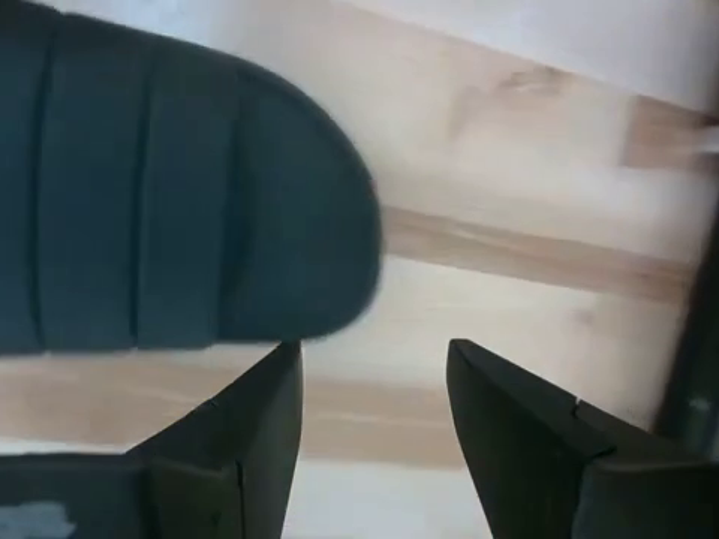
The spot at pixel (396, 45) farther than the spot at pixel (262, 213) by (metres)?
Around 0.044 metres
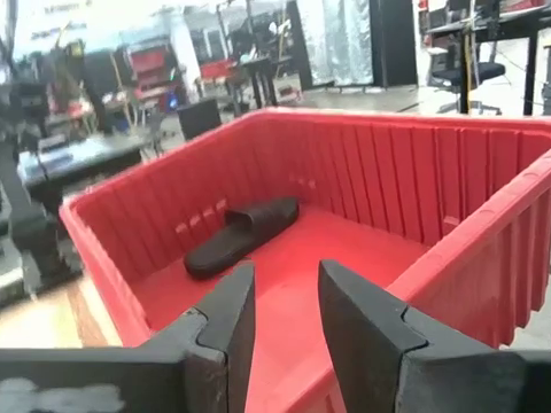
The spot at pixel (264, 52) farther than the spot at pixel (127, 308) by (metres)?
Around 5.386 metres
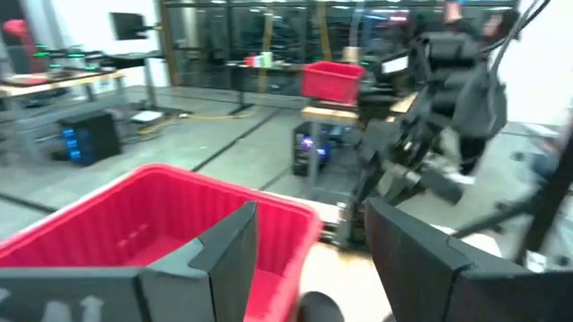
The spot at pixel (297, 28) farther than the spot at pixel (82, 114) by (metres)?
Around 1.714 metres
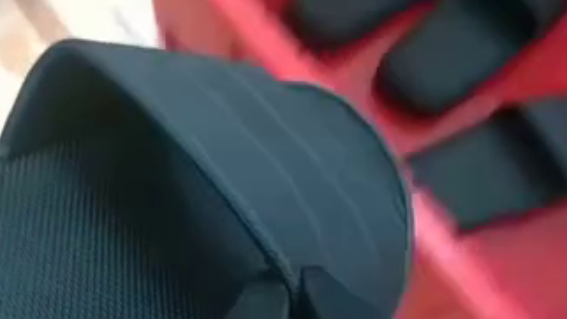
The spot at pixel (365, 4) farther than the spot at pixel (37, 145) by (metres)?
Around 0.414 metres
